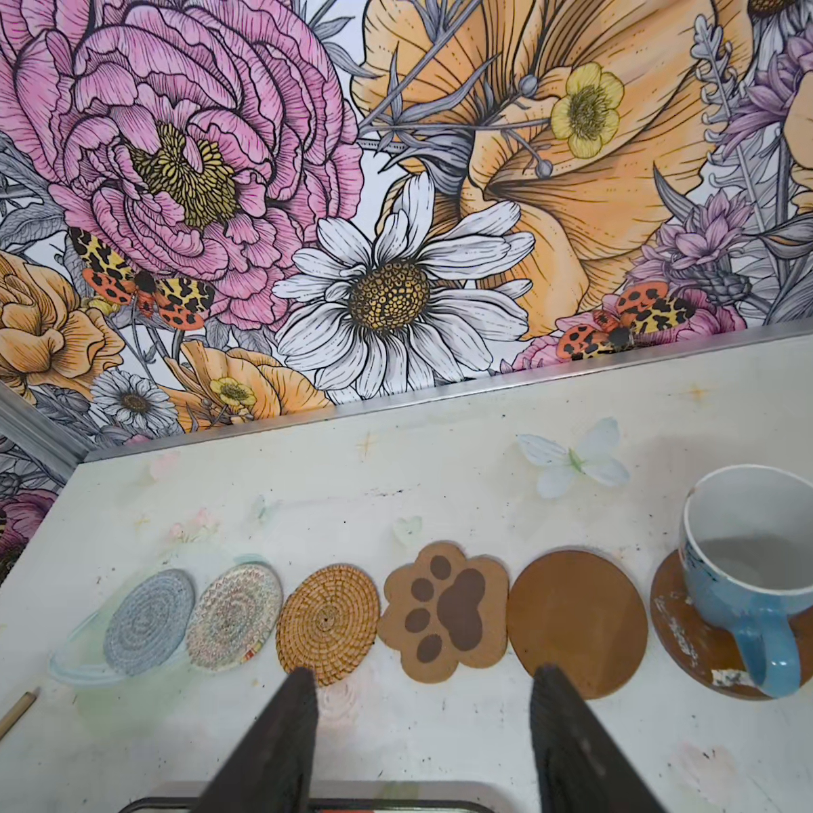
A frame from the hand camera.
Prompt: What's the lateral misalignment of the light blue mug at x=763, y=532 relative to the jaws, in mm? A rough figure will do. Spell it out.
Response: two hundred forty-four millimetres to the right

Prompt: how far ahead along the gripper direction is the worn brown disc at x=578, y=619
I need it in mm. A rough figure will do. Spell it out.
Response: two hundred three millimetres

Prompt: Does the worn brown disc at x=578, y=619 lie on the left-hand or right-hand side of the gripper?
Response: right

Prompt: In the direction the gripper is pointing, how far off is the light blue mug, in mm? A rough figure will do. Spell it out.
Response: one hundred ninety-three millimetres

